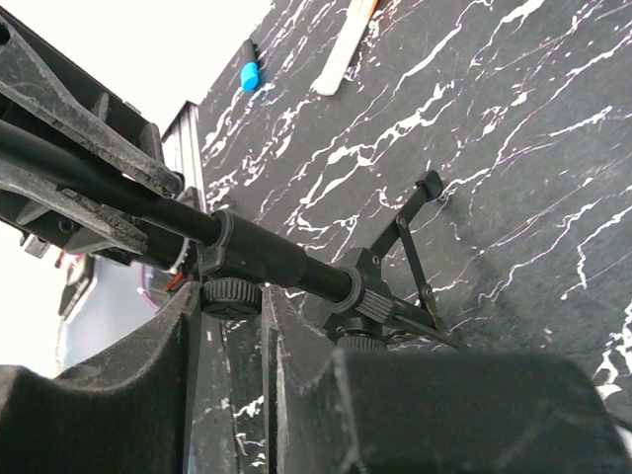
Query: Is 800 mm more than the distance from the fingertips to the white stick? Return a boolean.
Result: True
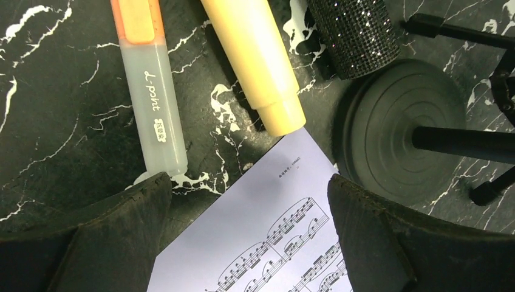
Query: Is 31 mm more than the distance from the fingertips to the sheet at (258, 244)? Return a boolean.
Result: False
